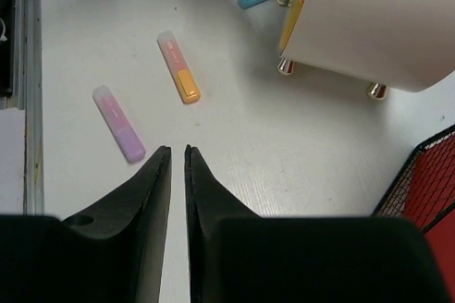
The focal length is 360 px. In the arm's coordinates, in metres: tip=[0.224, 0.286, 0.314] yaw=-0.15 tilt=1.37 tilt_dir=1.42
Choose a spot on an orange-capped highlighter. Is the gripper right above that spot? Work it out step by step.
Orange-capped highlighter: pixel (188, 89)
Where the gripper would land: (184, 250)
Gap right in the image ~ 0.001 m
Gap up in the image ~ 0.202 m
Image right, in the arm's axes = (cos(yaw), sin(yaw)) = (cos(-0.15), sin(-0.15)) = (0.989, -0.149)
Image up, in the arm's axes = (-sin(yaw), cos(yaw)) = (0.149, 0.989)
Move = gap right * image right + gap up * image up = 0.001 * (0.989, -0.149) + 0.202 * (0.149, 0.989) = (0.031, 0.200) m
New position = tip + move = (0.224, 0.286) + (0.031, 0.200) = (0.255, 0.486) m
Length of the move = sqrt(0.031**2 + 0.200**2) = 0.202 m
Lined up (within 0.02 m)? 0.202 >= 0.02, so no
